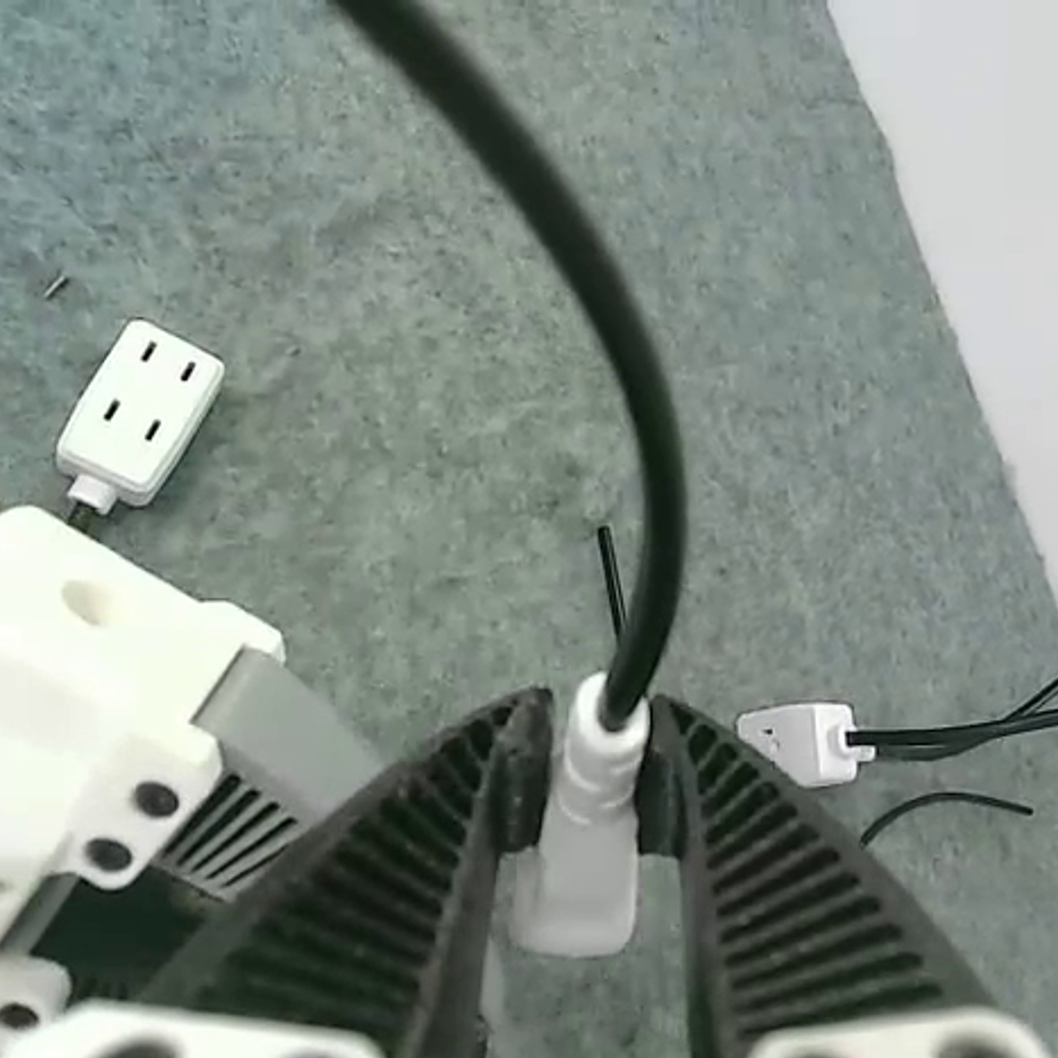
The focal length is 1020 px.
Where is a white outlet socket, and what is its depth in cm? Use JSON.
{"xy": [139, 408], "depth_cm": 30.1}
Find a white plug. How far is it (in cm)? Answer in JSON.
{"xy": [578, 852], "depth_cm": 13.3}
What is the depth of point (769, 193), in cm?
49.3
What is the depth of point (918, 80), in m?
0.525
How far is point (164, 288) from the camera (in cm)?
33.3
